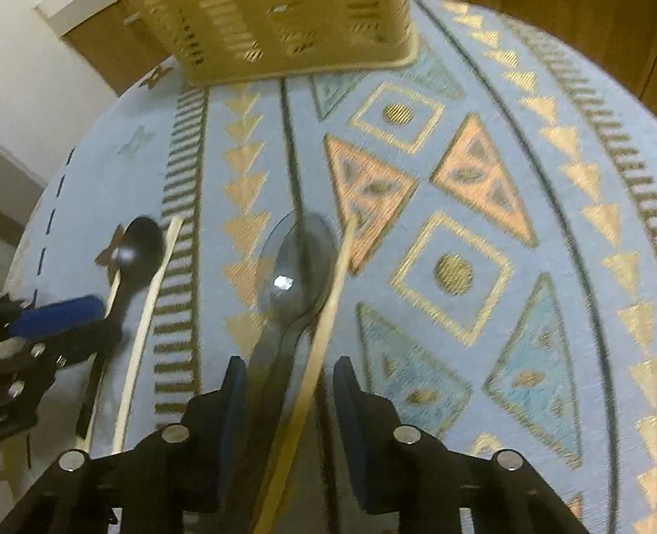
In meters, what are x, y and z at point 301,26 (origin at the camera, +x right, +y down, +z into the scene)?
(-0.012, -0.154, 0.183)

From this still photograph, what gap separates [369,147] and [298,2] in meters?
0.103

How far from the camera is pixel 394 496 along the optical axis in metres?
0.065

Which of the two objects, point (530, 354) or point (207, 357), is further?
point (207, 357)

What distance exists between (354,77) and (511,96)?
0.104 metres

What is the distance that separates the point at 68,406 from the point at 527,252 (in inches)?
10.95

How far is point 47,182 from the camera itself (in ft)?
1.440

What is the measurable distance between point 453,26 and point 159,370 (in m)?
0.315

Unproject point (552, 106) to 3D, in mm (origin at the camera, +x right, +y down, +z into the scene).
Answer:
(144, -102, 170)

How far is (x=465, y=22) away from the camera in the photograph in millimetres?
213

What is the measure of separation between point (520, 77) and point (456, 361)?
0.189 meters

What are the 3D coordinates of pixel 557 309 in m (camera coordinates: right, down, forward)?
(0.104, 0.017, 0.131)

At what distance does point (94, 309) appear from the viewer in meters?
0.168

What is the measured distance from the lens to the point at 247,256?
0.175 meters

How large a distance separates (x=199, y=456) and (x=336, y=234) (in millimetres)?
122

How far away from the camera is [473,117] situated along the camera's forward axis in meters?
0.177

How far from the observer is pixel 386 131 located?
0.185 m

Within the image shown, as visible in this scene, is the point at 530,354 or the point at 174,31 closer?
the point at 530,354

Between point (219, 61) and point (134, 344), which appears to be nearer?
point (134, 344)

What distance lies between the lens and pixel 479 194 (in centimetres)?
15.9

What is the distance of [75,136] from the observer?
1.583 ft

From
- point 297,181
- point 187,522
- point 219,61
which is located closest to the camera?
point 187,522

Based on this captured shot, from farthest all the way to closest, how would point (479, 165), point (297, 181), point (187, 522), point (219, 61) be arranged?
point (219, 61), point (297, 181), point (479, 165), point (187, 522)
